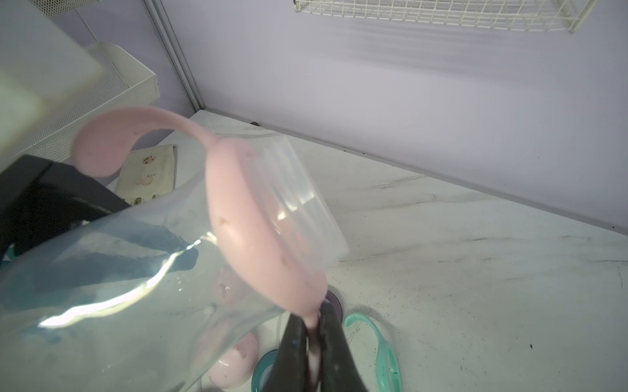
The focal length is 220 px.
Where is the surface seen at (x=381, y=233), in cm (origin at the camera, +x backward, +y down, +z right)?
(-42.5, 7.5, 13.9)

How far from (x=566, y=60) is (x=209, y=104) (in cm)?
81.7

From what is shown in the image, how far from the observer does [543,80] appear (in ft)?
1.10

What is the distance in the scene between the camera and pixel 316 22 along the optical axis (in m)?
0.42

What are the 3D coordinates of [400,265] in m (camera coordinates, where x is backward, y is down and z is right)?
(-0.388, 0.121, 0.160)

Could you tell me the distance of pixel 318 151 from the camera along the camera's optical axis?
0.56 metres

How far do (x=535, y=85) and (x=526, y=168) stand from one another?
16.2cm

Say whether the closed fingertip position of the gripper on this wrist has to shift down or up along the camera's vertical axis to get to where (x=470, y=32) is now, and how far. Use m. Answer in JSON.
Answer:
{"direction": "up", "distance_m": 0.276}

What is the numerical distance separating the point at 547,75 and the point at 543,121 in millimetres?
75

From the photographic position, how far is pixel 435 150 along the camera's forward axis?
0.49 metres

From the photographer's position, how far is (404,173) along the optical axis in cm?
50.8

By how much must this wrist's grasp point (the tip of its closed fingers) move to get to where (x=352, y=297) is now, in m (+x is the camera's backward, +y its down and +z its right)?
(-0.265, 0.112, 0.068)

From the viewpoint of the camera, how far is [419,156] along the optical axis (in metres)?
0.52

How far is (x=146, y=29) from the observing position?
55.5 centimetres

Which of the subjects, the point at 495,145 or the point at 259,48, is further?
the point at 259,48

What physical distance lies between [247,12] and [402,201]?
0.50 metres

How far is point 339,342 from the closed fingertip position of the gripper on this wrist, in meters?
0.03

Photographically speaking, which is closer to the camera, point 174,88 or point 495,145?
point 495,145

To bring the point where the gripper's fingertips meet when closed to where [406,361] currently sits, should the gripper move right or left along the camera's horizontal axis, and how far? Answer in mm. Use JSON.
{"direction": "right", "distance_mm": 134}

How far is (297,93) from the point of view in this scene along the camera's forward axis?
54.9 centimetres

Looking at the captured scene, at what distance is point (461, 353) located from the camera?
31.1cm

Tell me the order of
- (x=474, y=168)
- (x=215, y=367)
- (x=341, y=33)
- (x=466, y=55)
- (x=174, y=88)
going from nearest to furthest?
(x=215, y=367)
(x=466, y=55)
(x=341, y=33)
(x=474, y=168)
(x=174, y=88)

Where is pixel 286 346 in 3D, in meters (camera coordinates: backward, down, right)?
(-0.071, 0.046, -0.008)

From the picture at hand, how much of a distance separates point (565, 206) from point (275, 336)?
0.61 m

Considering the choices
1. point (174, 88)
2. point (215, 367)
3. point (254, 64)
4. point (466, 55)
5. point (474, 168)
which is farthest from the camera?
point (174, 88)

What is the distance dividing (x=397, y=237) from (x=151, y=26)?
2.484 ft

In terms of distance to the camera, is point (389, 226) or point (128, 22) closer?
point (389, 226)
